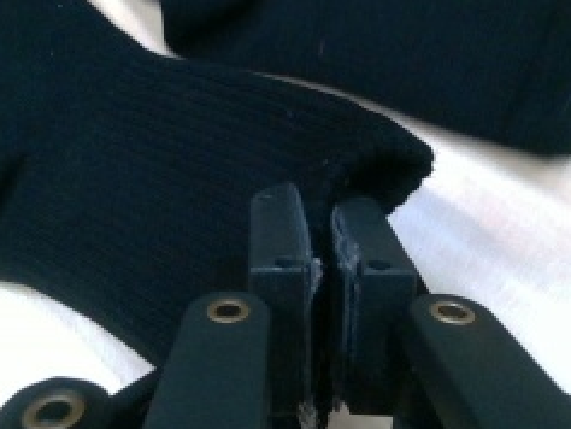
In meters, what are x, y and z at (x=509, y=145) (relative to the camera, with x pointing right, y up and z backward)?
(0.066, 0.020, -0.158)

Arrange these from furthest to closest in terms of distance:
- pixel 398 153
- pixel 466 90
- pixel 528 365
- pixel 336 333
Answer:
pixel 466 90 → pixel 398 153 → pixel 336 333 → pixel 528 365

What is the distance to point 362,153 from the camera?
0.109m

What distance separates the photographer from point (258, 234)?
0.274 feet

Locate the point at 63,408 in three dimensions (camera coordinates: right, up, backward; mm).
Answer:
(-26, -23, -60)

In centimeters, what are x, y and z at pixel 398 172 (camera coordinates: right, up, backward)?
(2.4, 0.9, -11.6)

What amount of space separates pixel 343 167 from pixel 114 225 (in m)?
0.062

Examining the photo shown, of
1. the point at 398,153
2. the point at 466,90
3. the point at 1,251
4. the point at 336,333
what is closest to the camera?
the point at 336,333

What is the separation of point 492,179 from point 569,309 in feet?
0.133

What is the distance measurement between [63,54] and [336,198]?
124mm

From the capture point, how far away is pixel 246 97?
141 millimetres

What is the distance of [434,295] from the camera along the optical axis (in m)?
0.077

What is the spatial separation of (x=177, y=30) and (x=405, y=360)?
0.148m

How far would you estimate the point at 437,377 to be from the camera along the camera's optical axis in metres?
0.063

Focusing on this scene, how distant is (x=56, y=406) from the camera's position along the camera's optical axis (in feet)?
0.195

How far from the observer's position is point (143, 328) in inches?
4.49

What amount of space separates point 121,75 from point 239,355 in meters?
0.128

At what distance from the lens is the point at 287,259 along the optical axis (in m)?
0.077

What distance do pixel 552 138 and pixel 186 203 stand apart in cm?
10.8

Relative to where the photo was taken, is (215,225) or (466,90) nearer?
(215,225)

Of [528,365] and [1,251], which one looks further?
[1,251]

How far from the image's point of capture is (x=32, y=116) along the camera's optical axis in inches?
6.50

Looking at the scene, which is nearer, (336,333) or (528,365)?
(528,365)
